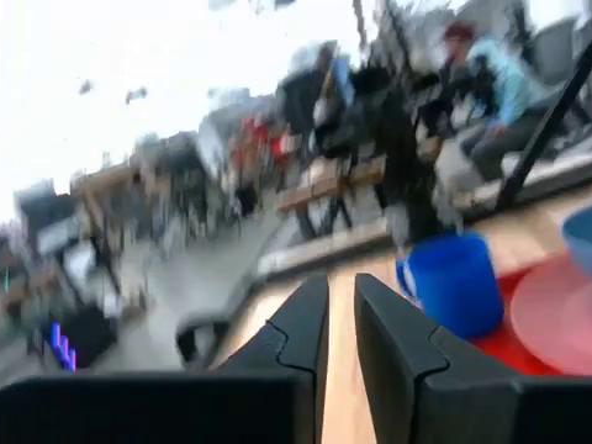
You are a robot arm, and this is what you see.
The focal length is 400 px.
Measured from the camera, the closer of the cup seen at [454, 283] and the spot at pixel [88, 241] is the cup seen at [454, 283].
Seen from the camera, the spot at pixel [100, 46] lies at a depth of 388 cm.
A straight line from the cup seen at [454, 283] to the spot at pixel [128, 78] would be 431 cm long.
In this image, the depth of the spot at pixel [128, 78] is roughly 401 cm.
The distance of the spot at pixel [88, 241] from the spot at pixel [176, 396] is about 443 cm.
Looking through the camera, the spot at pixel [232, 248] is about 442 cm away.
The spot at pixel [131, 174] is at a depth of 418 cm.
